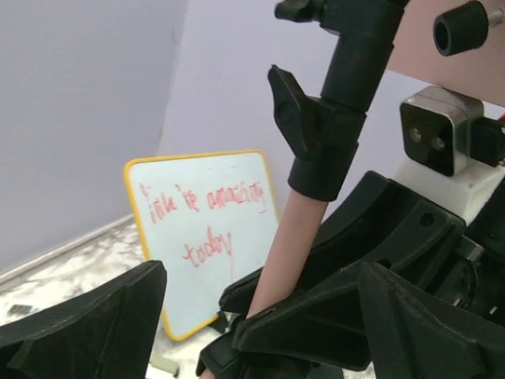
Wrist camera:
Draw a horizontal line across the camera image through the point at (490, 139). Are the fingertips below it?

yes

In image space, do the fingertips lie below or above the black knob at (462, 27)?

below

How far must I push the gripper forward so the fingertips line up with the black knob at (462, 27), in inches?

2.5 in

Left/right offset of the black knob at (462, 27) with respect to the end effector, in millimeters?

77 mm right

